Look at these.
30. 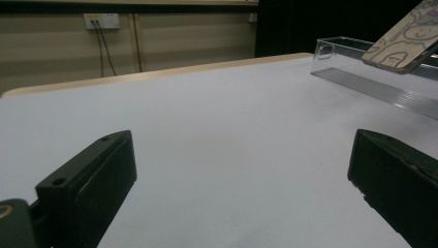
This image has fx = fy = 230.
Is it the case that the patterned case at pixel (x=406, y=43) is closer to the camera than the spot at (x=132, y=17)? yes
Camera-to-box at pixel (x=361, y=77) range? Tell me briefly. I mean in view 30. Approximately 18.4 inches.
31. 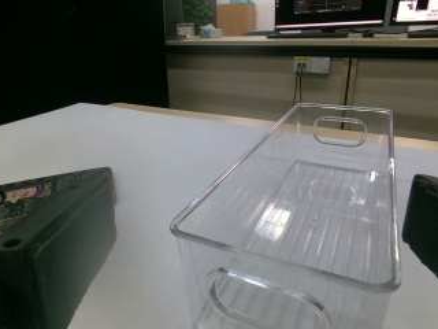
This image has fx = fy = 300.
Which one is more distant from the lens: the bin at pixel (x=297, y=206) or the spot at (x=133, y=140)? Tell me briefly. The spot at (x=133, y=140), by depth.
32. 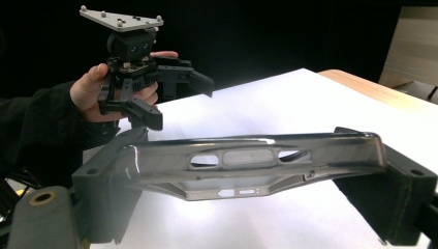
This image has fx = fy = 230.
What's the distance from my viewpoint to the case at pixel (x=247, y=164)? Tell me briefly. Around 2.7 inches.
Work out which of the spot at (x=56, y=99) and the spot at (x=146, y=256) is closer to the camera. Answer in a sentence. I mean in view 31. The spot at (x=146, y=256) is closest.
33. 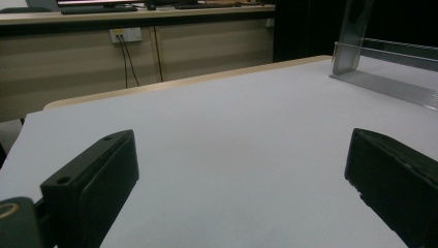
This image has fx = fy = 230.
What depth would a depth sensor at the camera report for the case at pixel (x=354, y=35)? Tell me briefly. 18.0 inches from the camera.
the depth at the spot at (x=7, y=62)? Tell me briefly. Estimated at 44.3 inches.
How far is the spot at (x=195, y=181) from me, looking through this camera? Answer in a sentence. I'd estimate 8.9 inches.
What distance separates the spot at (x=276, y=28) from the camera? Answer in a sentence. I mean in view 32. Its depth is about 52.4 inches.
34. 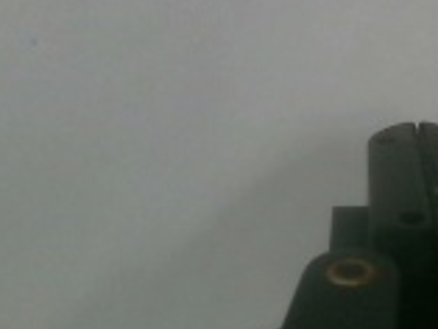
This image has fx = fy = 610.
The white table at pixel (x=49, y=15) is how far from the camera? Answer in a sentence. The white table at pixel (x=49, y=15) sits about 5.2 inches away.
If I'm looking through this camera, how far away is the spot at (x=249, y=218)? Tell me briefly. Roughly 4.4 inches.
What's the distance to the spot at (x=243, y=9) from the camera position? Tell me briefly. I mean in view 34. Roughly 5.0 inches from the viewpoint.
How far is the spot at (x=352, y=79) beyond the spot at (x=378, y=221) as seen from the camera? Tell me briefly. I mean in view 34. Roughly 1.8 inches farther from the camera.
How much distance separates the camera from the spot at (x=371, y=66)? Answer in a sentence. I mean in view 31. It's about 52.3 inches away.
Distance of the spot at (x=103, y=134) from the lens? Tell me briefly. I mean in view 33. 11.9 inches from the camera.
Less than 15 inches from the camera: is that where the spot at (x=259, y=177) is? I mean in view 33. yes
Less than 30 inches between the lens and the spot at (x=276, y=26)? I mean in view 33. no
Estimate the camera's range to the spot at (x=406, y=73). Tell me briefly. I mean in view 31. Maybe 50.3 inches.
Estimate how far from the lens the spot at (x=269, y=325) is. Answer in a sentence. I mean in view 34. It's 4.1 inches away.
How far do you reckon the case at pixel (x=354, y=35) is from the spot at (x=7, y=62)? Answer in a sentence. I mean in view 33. The distance is about 59.4 inches.
